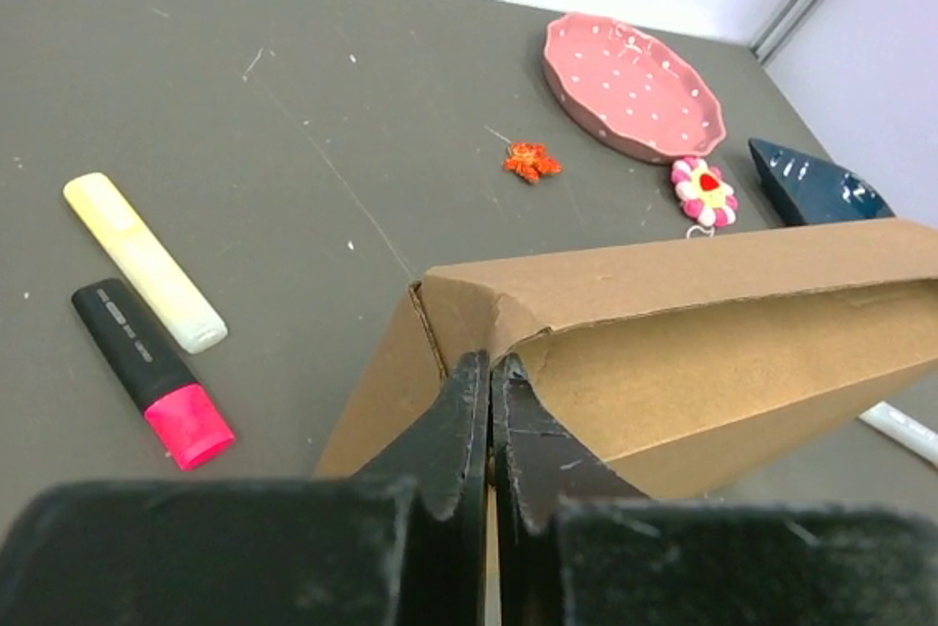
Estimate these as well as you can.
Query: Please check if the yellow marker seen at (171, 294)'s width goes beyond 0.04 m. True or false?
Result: False.
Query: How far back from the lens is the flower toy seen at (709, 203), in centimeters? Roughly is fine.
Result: 56 cm.
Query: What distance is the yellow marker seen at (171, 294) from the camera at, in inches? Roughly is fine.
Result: 13 in.
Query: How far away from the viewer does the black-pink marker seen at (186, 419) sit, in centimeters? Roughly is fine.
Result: 29 cm.
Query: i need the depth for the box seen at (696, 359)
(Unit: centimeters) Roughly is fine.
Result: 20 cm.
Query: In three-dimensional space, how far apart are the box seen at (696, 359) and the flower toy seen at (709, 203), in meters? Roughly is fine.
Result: 0.39 m.
